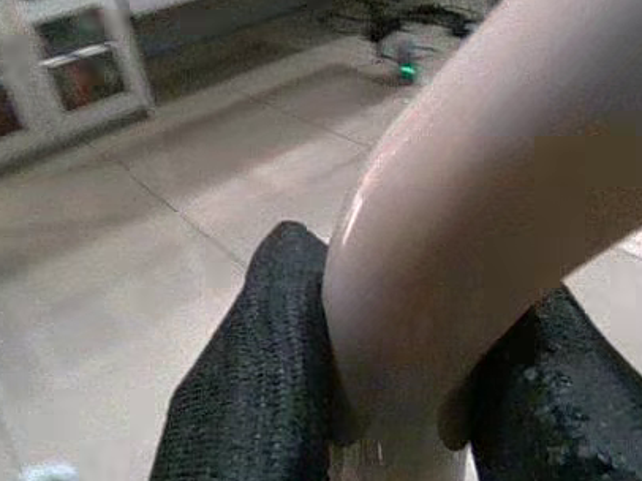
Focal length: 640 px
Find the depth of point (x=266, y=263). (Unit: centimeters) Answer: 7.8 cm.
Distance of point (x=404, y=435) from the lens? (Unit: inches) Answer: 3.0 in.
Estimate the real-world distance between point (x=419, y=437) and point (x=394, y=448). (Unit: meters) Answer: 0.004 m.
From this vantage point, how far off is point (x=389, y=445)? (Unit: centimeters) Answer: 7.8 cm.
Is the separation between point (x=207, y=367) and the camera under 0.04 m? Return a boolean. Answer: False
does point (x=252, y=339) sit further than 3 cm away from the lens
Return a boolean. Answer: True
